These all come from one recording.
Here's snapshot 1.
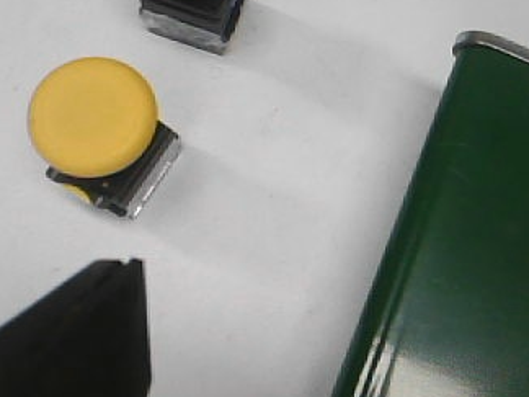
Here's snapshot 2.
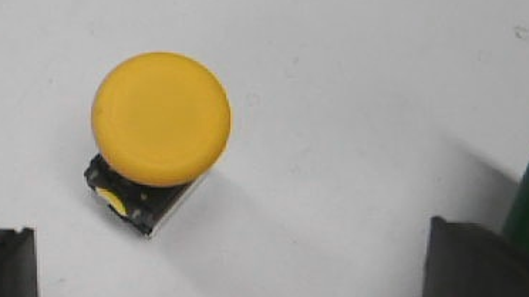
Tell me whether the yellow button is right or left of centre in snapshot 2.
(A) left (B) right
A
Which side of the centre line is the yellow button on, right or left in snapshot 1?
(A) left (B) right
A
